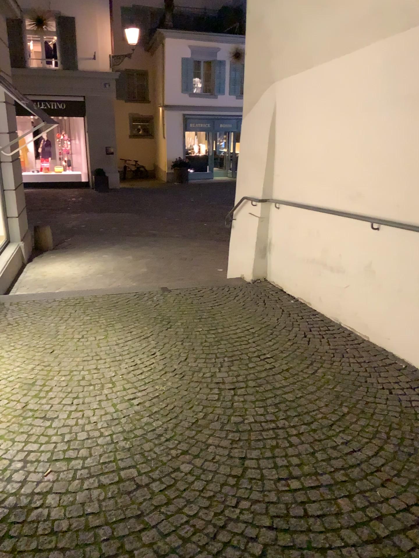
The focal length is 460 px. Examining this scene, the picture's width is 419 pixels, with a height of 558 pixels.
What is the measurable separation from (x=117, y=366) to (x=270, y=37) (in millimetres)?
3447

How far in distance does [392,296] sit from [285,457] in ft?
4.74

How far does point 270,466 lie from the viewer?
1.95 metres

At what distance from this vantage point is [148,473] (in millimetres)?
1903

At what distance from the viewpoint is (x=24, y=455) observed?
6.56 ft

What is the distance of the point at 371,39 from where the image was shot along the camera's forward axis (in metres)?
3.00

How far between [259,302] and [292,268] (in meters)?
0.48

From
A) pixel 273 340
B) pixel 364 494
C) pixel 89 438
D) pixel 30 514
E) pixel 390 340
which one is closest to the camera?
pixel 30 514

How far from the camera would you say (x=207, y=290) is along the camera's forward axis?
4.57 m

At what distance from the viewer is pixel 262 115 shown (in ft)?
15.3

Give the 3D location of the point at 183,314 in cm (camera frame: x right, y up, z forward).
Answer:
(-21, -35, 390)

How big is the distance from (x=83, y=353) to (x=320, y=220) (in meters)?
2.12

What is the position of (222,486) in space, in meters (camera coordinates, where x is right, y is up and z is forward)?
(0.06, -0.85, 1.83)

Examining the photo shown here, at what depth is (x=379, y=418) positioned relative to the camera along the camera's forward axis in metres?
2.29

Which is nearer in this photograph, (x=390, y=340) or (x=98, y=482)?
(x=98, y=482)

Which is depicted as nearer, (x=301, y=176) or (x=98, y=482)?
(x=98, y=482)

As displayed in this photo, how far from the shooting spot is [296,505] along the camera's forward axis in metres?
1.73

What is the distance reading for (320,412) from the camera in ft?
7.78

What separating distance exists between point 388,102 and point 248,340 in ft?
5.93

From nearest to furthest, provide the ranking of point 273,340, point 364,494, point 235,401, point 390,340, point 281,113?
point 364,494, point 235,401, point 390,340, point 273,340, point 281,113

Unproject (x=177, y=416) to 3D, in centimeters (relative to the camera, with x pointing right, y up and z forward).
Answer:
(-16, -73, 235)

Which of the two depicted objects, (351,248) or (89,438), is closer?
(89,438)

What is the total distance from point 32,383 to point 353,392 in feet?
5.96
